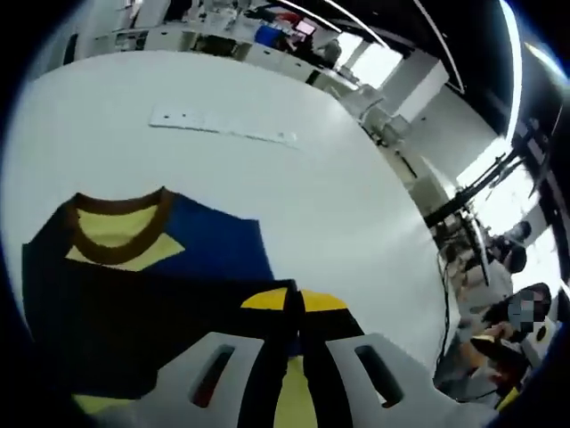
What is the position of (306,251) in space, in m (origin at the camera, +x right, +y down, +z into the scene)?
(0.018, 0.054, 0.236)

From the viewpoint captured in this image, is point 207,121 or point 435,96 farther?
point 435,96

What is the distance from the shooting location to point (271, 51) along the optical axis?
150.3 cm

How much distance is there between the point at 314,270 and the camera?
22.6 centimetres

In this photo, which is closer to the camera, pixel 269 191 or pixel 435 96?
pixel 269 191

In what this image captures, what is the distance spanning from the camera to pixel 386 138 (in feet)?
9.38

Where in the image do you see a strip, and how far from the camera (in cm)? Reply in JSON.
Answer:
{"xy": [223, 126], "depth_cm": 30.3}

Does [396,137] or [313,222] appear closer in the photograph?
[313,222]

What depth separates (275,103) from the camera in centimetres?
46.8

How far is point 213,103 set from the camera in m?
0.33

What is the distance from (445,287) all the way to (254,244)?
54.3 cm

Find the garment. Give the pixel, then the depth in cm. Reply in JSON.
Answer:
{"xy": [152, 295], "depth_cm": 11.9}

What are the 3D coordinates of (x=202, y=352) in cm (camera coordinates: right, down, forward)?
(-3.2, 5.0, 4.7)

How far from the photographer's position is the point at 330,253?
0.835 ft

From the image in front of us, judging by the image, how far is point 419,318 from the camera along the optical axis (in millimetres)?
263

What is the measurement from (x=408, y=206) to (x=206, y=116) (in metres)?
0.59

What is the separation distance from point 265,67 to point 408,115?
129.74 inches

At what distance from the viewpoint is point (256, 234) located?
21.2 cm

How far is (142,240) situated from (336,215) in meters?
0.28
